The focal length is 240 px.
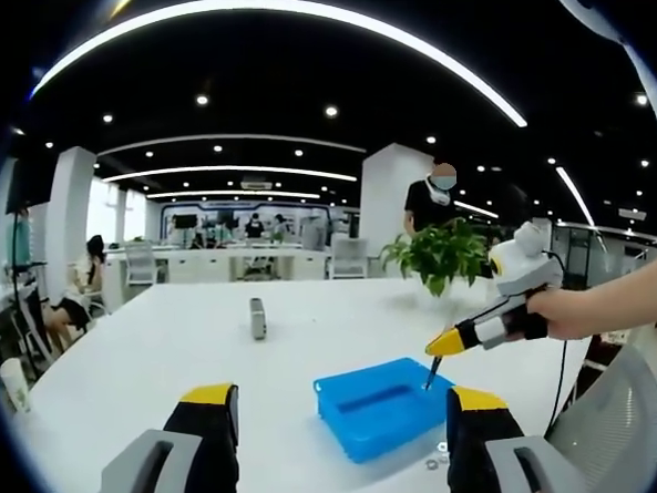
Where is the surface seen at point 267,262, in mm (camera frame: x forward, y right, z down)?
(4586, -1224, 294)

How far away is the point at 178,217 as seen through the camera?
4652 millimetres

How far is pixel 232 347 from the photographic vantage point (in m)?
0.43

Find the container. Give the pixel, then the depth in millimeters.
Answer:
(382, 406), 268 millimeters

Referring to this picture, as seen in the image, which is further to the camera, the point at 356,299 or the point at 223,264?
the point at 223,264

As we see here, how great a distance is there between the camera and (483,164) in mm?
3456

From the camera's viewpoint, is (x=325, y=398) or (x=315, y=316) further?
(x=315, y=316)

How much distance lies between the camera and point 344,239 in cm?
323.8

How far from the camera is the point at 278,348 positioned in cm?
45.2

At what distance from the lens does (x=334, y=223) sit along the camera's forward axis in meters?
5.39

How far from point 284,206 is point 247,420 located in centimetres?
551.7

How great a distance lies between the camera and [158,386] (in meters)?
0.26

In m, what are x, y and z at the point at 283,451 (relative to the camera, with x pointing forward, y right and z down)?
(0.184, -0.058, 0.226)

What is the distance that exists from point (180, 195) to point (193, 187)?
1.810 ft

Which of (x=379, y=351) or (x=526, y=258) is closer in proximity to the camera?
(x=526, y=258)

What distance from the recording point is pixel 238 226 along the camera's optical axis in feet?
18.04

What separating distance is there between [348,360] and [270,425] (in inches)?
8.73

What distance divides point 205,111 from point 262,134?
1.14m
